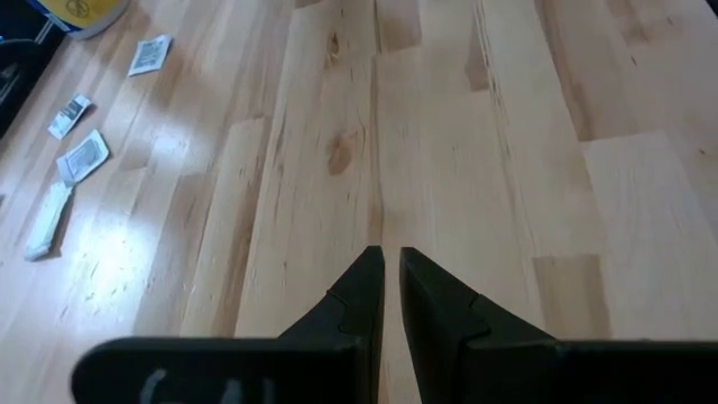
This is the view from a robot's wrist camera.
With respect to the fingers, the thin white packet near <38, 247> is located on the left.
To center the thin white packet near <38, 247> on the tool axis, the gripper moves 307 mm left and 93 mm down.
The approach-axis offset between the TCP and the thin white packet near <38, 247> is 199 mm.
